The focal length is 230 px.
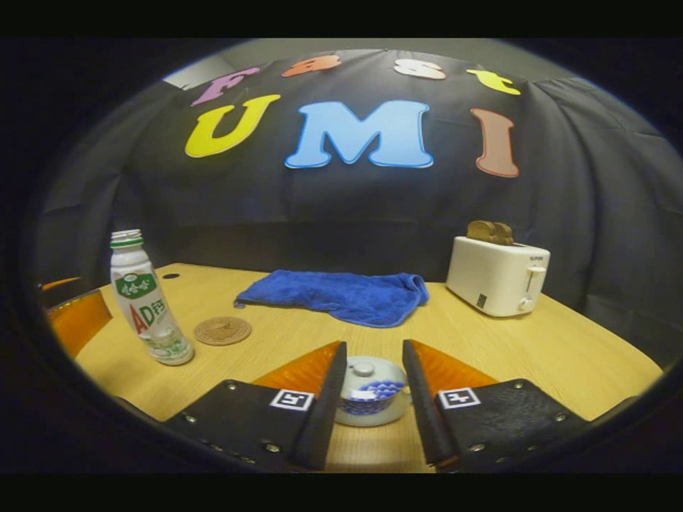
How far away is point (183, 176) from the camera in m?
0.665

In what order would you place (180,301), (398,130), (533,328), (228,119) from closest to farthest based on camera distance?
(533,328)
(180,301)
(398,130)
(228,119)

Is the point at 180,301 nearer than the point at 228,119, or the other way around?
the point at 180,301

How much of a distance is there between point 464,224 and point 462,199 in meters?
0.079

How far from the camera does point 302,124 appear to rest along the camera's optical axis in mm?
564

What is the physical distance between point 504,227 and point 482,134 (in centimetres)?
35.9

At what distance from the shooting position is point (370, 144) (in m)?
0.542

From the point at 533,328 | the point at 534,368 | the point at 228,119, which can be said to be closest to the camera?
the point at 534,368

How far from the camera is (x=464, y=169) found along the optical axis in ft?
1.675

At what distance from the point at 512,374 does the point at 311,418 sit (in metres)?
0.278

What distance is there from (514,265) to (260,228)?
66.6cm

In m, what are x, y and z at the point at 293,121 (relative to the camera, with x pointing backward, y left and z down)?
(-0.567, 0.155, -0.465)

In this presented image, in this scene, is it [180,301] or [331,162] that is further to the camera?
[331,162]

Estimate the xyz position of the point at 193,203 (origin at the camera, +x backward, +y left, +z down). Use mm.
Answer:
(-688, 549, -223)

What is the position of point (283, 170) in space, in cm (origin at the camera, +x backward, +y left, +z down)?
(-60.5, 17.3, -28.3)

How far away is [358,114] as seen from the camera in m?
0.532

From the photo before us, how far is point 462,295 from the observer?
1.558ft

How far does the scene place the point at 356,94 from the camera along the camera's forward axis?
0.526 meters

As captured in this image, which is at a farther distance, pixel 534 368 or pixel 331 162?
pixel 331 162

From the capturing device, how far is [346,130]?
546 millimetres

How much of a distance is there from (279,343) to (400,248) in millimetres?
431

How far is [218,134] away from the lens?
0.610 m

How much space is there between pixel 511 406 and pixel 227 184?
32.15 inches
